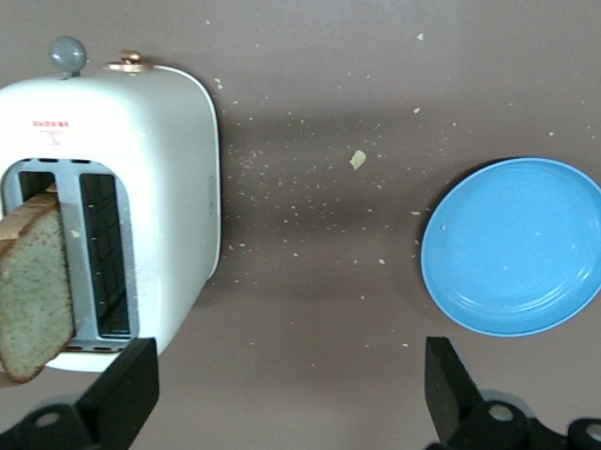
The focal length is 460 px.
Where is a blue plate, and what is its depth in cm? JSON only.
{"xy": [519, 255], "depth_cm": 48.4}
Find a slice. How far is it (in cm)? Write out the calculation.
Position in the image: (10, 293)
Endpoints: (2, 221), (20, 383)
Apparent size = sqrt((20 - 2)^2 + (383 - 221)^2) = 163 px
True size ≈ 10.2 cm
Depth = focal length * true size / apparent size = 460 * 10.2 / 163 = 28.8 cm
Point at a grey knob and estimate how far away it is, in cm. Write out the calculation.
Position in the image: (67, 51)
Endpoints: (68, 37), (68, 77)
Apparent size = 77 - 37 = 40 px
True size ≈ 2.6 cm
Depth = focal length * true size / apparent size = 460 * 2.6 / 40 = 29.9 cm
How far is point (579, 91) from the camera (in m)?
0.441
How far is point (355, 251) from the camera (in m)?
0.491
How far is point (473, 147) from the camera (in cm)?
45.8
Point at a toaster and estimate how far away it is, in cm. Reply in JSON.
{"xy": [123, 134], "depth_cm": 29.7}
